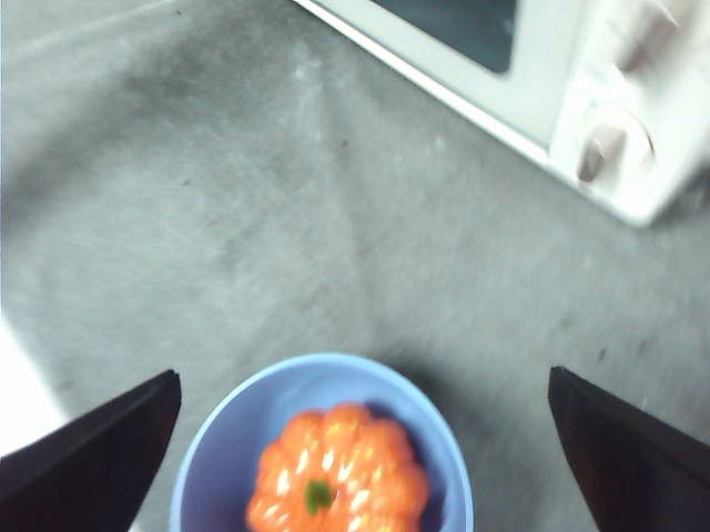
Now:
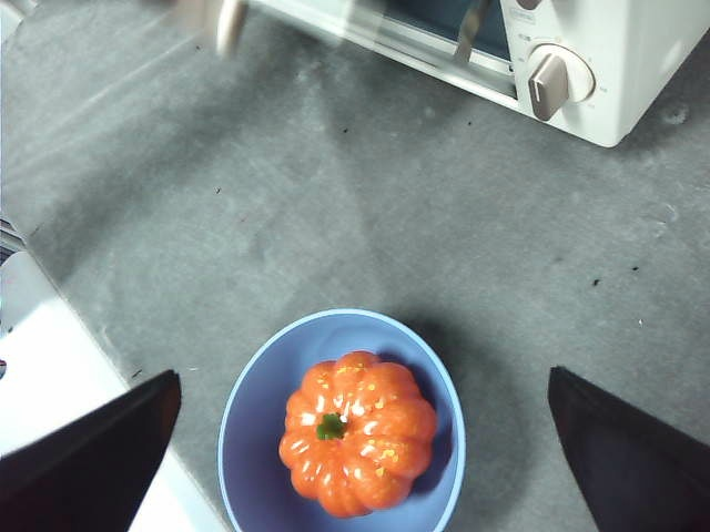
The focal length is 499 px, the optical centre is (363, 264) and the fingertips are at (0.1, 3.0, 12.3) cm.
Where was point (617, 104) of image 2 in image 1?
[666, 183]
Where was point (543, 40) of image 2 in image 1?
[609, 103]
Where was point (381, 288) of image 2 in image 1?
[370, 326]
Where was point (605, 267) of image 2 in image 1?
[612, 340]
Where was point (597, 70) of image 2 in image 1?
[660, 146]
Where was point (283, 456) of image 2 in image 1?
[254, 523]
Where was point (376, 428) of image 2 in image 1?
[371, 499]
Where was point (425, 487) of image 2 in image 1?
out of view
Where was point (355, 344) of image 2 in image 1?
[341, 389]
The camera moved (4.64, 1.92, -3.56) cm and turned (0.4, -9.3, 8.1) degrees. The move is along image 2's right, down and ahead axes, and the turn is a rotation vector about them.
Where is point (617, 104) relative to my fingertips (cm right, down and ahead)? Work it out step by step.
Same point in image 1: (666, 183)
Lens distortion: small
Without the rotation = (666, 183) rotated by (-0.4, 9.3, -8.1) degrees = (772, 124)
Disparity in x = 772 - 617 = 155 px
Pixels from centre = 772 - 363 = 409 px
Depth = (focal length × move right - pixels from centre × move ahead) / disparity = (499 × 4.64 - 409 × (-3.56)) / 155 = (2315.36 - (-1456.04)) / 155 = 3771.4 / 155 = 24.3 cm
Right of the camera = (x - centre x) × depth / focal length = (617 - 363) × 24.3 / 499 = 12.4 cm
Down from the camera = (y - centre y) × depth / focal length = (104 - 264) × 24.3 / 499 = -7.8 cm
From the fingertips = (right, down, depth) - fingertips = (12.4, -7.8, 24.3) - (0.1, 3.0, 12.3) = (12.3, -10.8, 12.0) cm
Would closing now pinch that exact spot? no
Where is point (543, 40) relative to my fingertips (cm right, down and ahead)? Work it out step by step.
Same point in image 1: (609, 103)
Lens distortion: small
Without the rotation = (609, 103) rotated by (-0.4, 9.3, -8.1) degrees = (690, 49)
Disparity in x = 690 - 543 = 147 px
Pixels from centre = 690 - 363 = 327 px
Depth = (focal length × move right - pixels from centre × move ahead) / disparity = (499 × 4.64 - 327 × (-3.56)) / 147 = (2315.36 - (-1164.12)) / 147 = 3479.48 / 147 = 23.7 cm
Right of the camera ≈ 8.4 cm
Down from the camera ≈ -10.6 cm
From the fingertips = (right, down, depth) - fingertips = (8.4, -10.6, 23.7) - (0.1, 3.0, 12.3) = (8.3, -13.6, 11.4) cm
Would closing now pinch that exact spot? no
